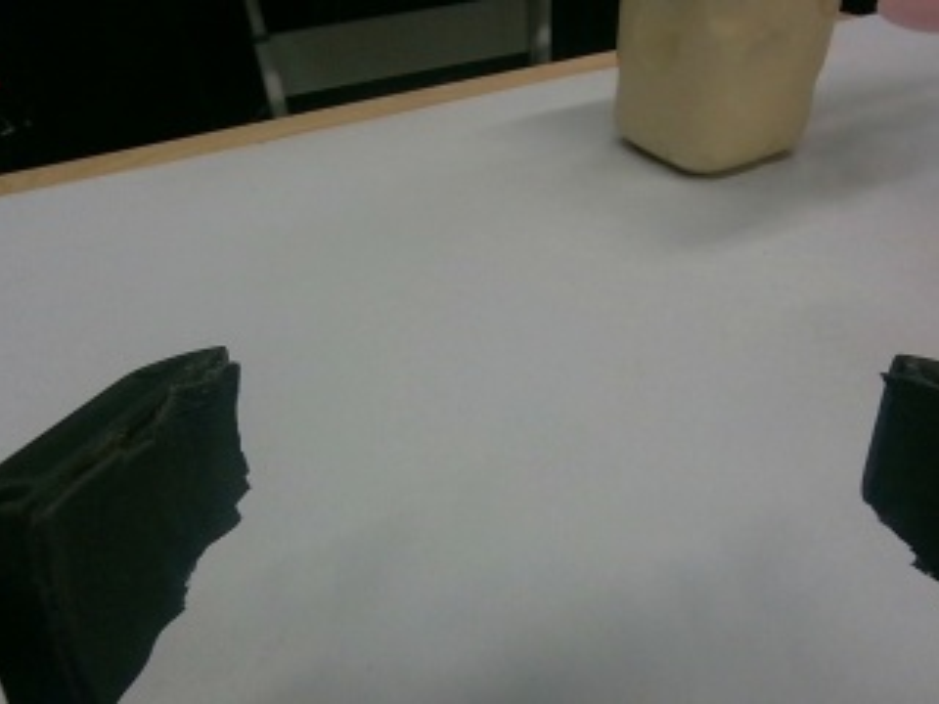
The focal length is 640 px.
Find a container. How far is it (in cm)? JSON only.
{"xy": [714, 80], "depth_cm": 29.3}
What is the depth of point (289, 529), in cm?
17.7
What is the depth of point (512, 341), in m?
0.235
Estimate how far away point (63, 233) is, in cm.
31.9
